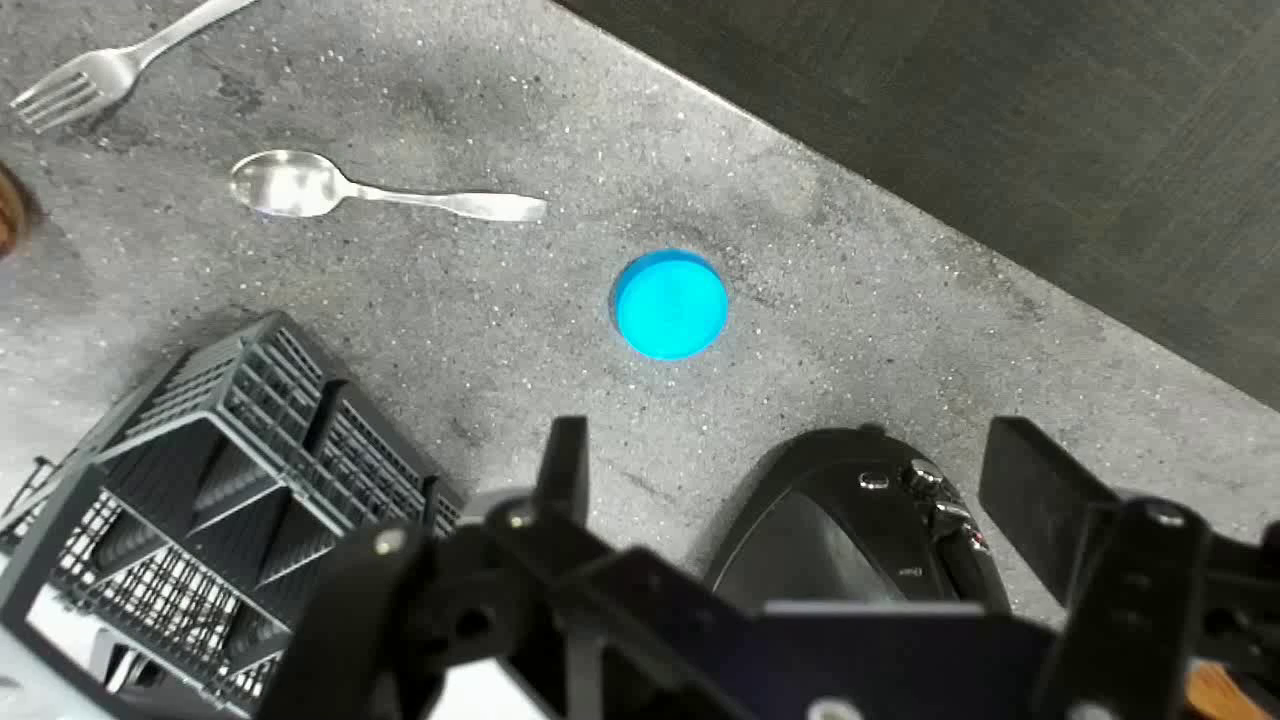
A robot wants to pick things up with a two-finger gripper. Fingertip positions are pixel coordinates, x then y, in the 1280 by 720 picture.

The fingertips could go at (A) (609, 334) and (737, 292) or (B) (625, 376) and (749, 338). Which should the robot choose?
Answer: A

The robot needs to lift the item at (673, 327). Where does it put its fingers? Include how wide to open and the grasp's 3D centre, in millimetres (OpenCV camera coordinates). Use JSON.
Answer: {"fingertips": [[604, 324], [734, 278]], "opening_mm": 90, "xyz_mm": [16, -40, 483]}

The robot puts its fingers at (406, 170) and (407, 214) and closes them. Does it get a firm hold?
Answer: Yes

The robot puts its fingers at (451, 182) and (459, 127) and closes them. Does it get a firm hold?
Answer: No

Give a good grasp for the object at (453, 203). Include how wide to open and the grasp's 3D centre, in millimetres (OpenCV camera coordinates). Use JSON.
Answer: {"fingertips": [[422, 216], [425, 169]], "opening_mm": 29, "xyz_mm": [-129, -99, 428]}

